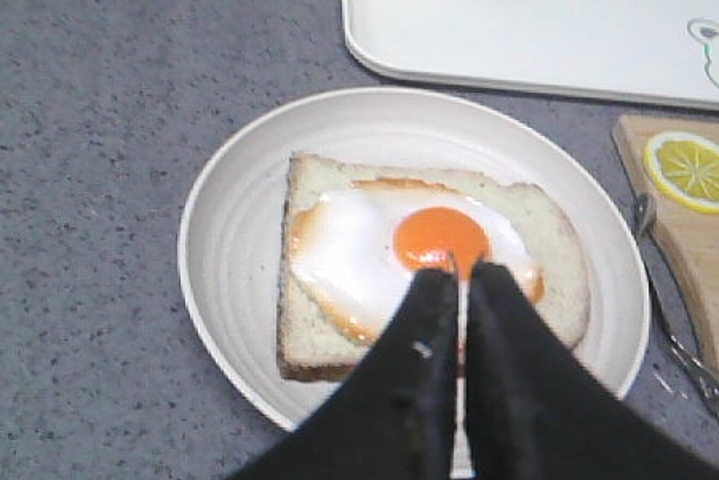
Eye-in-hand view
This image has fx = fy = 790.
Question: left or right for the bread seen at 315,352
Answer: left

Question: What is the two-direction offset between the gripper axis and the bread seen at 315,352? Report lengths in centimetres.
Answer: left by 5.1, then down by 10.6

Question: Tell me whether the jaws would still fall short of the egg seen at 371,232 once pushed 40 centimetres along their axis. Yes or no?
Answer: no

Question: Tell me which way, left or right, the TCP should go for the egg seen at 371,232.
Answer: left

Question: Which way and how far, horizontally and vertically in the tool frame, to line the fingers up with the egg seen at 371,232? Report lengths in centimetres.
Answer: left by 3.4, then down by 8.0

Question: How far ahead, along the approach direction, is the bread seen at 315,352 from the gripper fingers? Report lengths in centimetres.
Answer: 15.0

